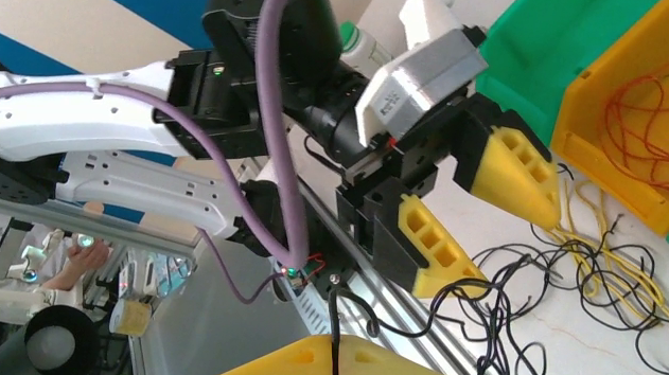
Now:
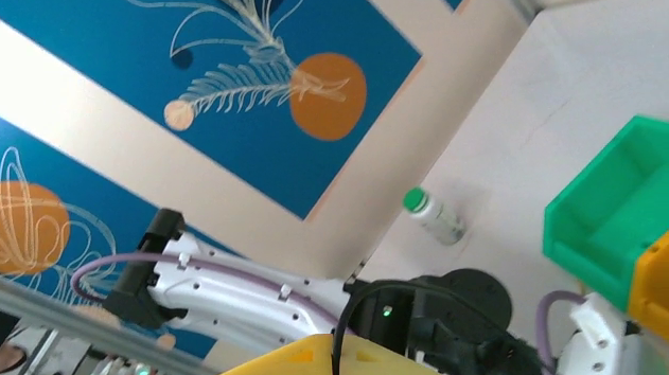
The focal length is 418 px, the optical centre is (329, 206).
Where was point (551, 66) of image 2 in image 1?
out of view
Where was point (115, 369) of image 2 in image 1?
[55, 239]
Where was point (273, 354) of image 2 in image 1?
on the gripper
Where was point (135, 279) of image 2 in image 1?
moved
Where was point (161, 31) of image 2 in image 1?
out of view
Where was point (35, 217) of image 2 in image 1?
out of view
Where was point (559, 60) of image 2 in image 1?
out of view
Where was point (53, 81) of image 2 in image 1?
out of view
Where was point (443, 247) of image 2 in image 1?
hidden
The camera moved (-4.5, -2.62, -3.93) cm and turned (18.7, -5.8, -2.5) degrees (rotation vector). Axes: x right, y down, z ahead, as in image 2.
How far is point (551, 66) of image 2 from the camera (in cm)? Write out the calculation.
In image 1: out of view, so can't triangulate
Estimated depth ≈ 72.4 cm
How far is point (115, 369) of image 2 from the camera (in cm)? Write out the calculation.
In image 1: (55, 239)
Lens distortion: small
With the camera's turn undone = (55, 239) rotated by (-18.7, 5.8, 2.5) degrees = (90, 367)
Parallax in x = 90 − 115 = -25 px
Pixels from centre = 90 − 329 = -239 px
Depth = (focal length × move right − pixels from centre × move ahead) / parallax = (418 × (-4.5) − (-239) × (-3.93)) / (-25) = (-1881 − 939.27) / (-25) = -2820.27 / (-25) = 112.8 cm
